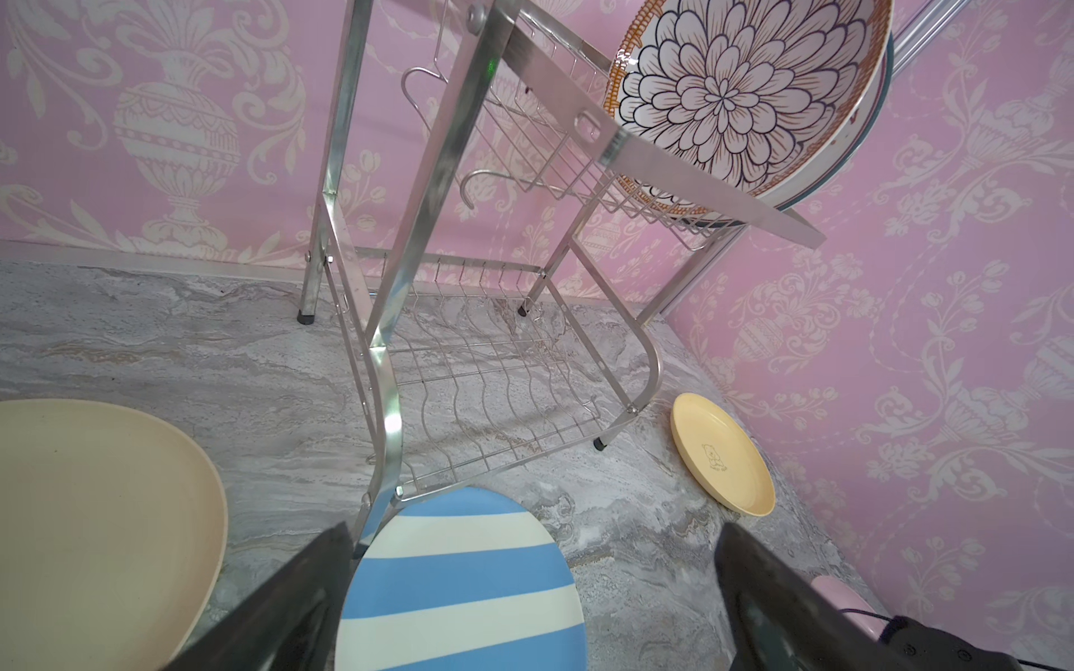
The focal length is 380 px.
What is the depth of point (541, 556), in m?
0.361
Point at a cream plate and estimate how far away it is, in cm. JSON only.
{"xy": [717, 450], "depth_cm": 63.7}
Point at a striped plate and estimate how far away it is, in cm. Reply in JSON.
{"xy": [460, 595], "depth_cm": 31.0}
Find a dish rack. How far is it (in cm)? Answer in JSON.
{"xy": [520, 403], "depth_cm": 48.7}
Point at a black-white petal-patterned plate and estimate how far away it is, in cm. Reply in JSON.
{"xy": [740, 80], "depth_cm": 30.8}
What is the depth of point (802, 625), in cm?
6.7
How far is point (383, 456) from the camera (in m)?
0.224
